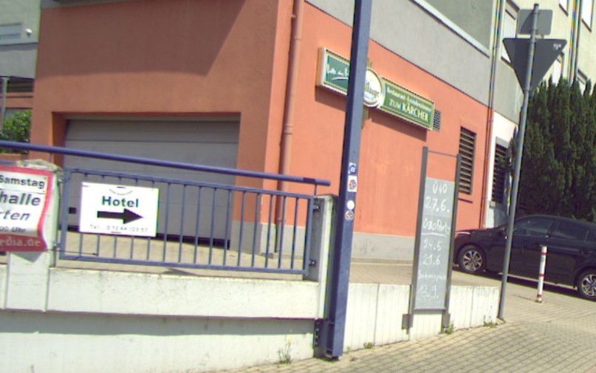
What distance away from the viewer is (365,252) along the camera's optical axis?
13710 mm

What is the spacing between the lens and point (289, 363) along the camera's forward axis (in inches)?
270

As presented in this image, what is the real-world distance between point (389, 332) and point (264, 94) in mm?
5065

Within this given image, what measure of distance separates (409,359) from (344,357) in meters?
0.63

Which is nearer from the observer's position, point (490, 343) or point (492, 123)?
point (490, 343)

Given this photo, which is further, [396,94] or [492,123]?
[492,123]

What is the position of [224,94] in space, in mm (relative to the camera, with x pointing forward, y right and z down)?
(12045, -1104, -1377)

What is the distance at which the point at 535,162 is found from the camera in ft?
61.6

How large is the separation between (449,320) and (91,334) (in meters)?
3.81

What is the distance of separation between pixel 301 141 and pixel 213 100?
4.90 ft

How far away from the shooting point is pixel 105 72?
13724 mm

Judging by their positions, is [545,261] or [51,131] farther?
[51,131]

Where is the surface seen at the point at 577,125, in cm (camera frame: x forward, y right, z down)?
(1863, 734, -158)

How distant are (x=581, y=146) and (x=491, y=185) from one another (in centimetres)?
256

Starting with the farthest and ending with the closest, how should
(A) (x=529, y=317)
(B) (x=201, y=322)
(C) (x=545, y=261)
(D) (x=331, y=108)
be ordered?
(D) (x=331, y=108) > (C) (x=545, y=261) > (A) (x=529, y=317) > (B) (x=201, y=322)

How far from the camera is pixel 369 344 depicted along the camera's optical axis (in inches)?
295

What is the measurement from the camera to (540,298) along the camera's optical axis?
11847 millimetres

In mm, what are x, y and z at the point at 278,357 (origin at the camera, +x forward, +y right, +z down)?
(6980, -179, 1560)

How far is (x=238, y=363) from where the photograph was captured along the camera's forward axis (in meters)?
6.82

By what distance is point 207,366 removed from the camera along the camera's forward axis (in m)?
6.70

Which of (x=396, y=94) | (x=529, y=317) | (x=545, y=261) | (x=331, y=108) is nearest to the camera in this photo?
(x=529, y=317)

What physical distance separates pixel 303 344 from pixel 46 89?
30.4 ft

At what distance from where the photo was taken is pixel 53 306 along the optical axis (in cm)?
635
